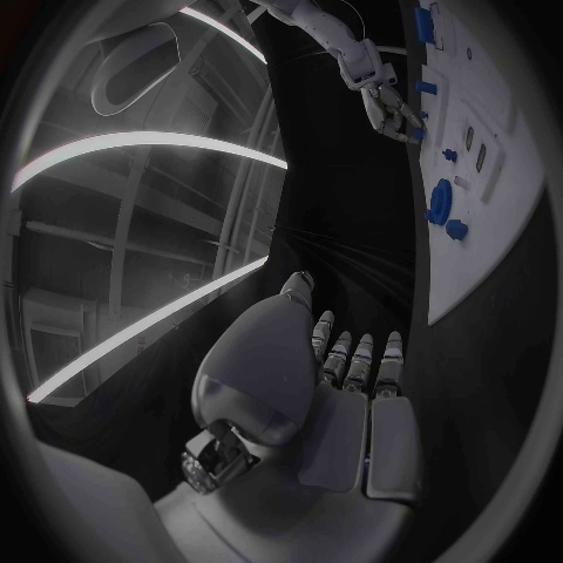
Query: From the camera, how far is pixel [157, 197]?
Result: Approximately 1.45 meters.
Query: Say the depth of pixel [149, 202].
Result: I'd say 1.38 meters.
